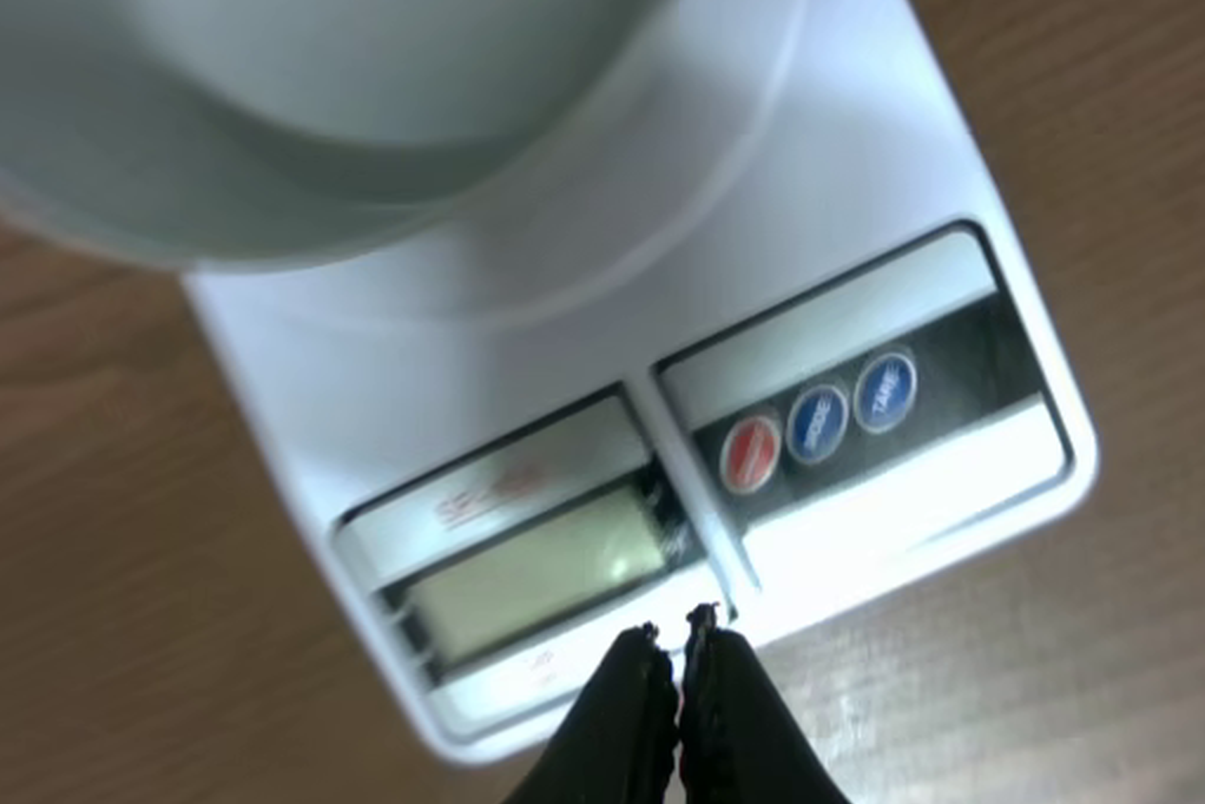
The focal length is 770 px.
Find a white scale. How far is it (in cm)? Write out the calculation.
Location: (687, 385)
Edge pixels: (292, 517), (995, 195)
Size in pixels = sqrt((995 - 292)^2 + (517 - 195)^2) = 773 px
Actual size ≈ 15.2 cm
Distance from the camera = focal length * actual size / size in pixels = 770 * 15.2 / 773 = 15.1 cm
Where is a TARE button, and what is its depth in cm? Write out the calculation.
Location: (817, 416)
Edge pixels: (818, 385), (818, 463)
Size in pixels = 463 - 385 = 78 px
Actual size ≈ 1.5 cm
Distance from the camera = focal length * actual size / size in pixels = 770 * 1.5 / 78 = 14.8 cm
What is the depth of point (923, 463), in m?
0.15
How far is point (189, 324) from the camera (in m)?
0.18
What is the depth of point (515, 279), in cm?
14.1
